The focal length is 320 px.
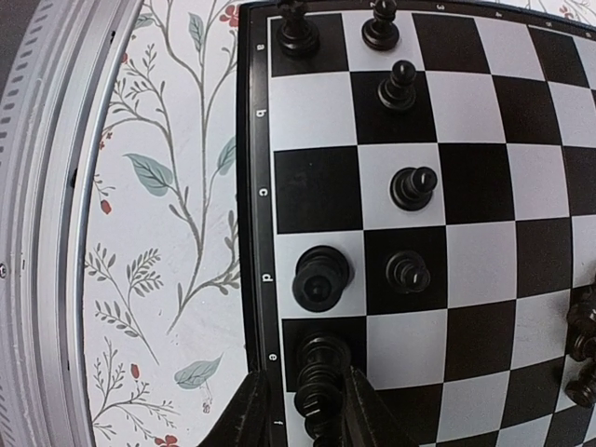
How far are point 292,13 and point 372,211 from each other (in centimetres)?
7.8

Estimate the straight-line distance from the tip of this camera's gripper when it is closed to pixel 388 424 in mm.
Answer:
38

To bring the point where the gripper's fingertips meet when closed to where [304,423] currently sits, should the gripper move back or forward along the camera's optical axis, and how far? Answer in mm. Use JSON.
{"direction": "forward", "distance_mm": 19}

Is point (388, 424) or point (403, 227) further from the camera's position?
point (403, 227)

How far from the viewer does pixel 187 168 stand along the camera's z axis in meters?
0.140

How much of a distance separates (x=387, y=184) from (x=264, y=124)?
0.052 meters

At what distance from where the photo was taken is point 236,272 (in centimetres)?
13.5

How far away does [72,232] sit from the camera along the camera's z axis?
0.480ft

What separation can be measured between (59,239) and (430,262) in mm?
191

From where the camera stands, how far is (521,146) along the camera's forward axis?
0.107 metres

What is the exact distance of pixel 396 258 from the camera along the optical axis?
0.106 meters

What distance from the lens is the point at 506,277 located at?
0.106m

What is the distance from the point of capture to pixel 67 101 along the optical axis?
151mm

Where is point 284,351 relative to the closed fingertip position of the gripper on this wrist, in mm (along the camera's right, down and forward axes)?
(-7, -3, 21)

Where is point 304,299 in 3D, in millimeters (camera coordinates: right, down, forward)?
(1, 19, 77)

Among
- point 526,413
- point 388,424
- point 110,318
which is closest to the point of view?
point 388,424

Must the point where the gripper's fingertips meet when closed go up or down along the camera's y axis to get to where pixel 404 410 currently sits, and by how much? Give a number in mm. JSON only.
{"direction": "down", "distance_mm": 24}

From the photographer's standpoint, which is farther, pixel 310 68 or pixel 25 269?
pixel 25 269

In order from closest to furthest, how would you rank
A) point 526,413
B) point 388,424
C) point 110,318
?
point 388,424, point 526,413, point 110,318

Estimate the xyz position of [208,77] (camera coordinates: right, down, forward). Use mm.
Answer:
(-45, -70, 141)

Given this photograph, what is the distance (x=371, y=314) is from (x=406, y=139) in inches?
2.62

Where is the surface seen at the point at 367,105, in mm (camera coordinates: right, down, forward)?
(26, -44, 115)

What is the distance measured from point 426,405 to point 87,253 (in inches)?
7.09

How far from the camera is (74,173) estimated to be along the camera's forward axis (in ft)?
0.485

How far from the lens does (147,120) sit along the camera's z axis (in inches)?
5.64

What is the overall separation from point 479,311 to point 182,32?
19.6cm

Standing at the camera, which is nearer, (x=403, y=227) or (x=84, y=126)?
(x=403, y=227)
